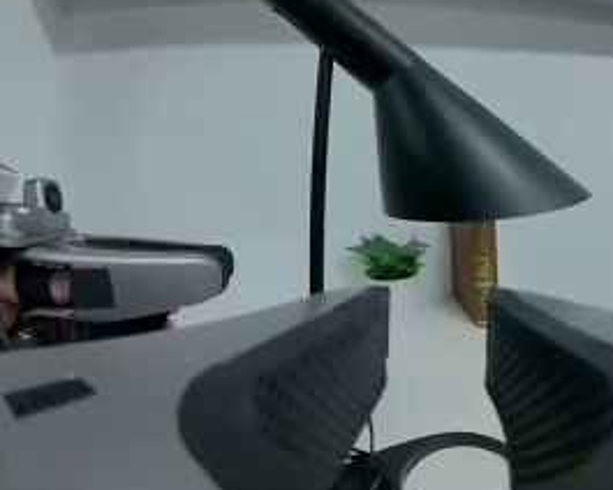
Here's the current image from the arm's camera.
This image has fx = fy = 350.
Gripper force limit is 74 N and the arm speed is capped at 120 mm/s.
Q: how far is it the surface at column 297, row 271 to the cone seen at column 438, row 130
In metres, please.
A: 0.616 metres
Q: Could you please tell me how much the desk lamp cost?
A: I can't tell the lamp's price from this photo.
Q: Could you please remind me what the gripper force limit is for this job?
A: 74 N.
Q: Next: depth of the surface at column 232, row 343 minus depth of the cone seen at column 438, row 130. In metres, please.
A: -0.110 metres
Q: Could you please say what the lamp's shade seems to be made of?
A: Painted metal, it seems.
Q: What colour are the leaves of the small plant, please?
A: The plant's leaves are green.
